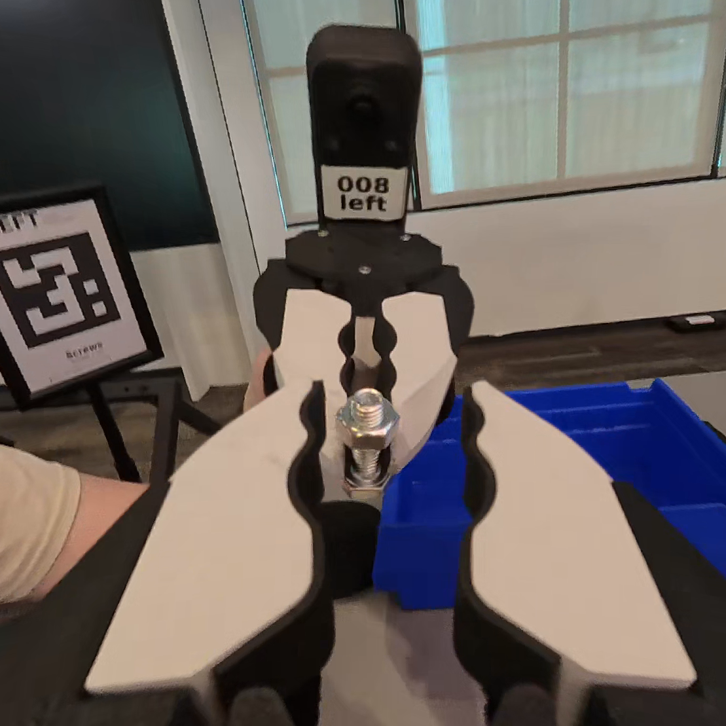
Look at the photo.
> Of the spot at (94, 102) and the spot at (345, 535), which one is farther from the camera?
The spot at (94, 102)
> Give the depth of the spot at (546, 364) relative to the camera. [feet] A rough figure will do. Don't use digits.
Nine feet
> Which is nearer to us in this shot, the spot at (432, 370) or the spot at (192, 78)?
The spot at (432, 370)
